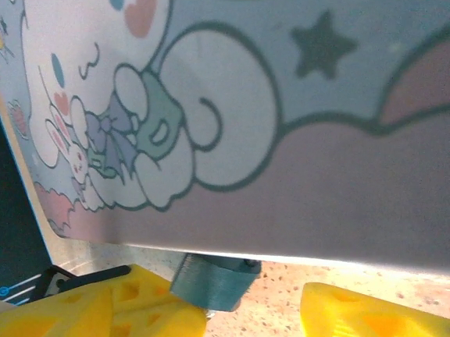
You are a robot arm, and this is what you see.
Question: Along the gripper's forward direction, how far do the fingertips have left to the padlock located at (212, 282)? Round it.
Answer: Roughly 1 centimeter ahead of the tips.

